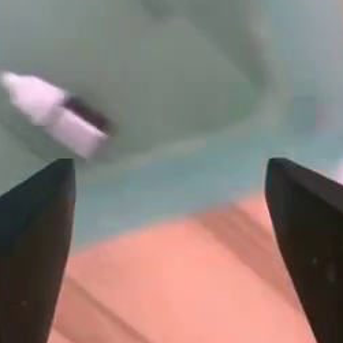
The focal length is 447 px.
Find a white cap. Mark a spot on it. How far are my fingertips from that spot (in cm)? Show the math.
Where the fingertips would meet: at (182, 185), depth ≈ 10.9 cm
White cap: at (52, 115), depth ≈ 19.9 cm
Ahead = object depth − fingertip depth = 19.9 − 10.9 = 9.0 cm
Right of the fingertips ≈ -4.9 cm
Down from the fingertips ≈ -1.6 cm
Straight-line distance = √(ahead² + right² + down²) = √(9.0² + (-4.9)² + (-1.6)²) = 10.4 cm
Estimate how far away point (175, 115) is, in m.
0.199
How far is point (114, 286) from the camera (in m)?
0.204
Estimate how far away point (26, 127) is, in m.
0.199
